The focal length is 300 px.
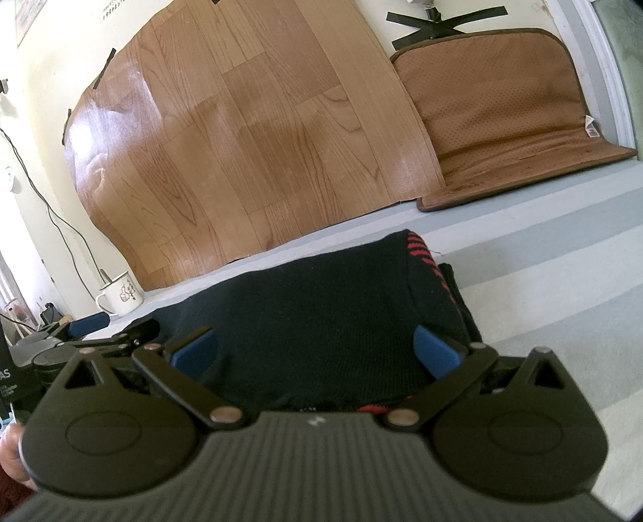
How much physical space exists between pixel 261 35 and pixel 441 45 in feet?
0.867

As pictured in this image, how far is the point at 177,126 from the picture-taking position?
0.461m

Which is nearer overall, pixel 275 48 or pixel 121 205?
pixel 275 48

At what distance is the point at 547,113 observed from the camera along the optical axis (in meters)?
0.303

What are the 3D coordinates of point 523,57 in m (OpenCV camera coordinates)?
(0.287, -0.290, 0.279)

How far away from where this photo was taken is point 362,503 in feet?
0.119

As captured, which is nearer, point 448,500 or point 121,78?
point 448,500

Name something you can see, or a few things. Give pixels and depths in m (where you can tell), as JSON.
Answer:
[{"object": "black garment", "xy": [322, 321]}, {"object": "brown cushion", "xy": [502, 113], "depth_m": 0.329}]

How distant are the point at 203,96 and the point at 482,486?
0.552m

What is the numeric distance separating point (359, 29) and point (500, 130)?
0.243m

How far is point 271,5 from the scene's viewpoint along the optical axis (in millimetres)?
331

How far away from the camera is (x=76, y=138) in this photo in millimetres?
524

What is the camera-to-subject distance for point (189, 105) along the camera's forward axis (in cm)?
43.9

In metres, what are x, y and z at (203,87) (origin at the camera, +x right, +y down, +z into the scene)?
(-0.197, -0.294, 0.420)

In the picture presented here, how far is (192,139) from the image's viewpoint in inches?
18.33

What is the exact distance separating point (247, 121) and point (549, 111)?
0.465 meters

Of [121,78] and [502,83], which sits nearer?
[502,83]

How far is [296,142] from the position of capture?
43.6 cm
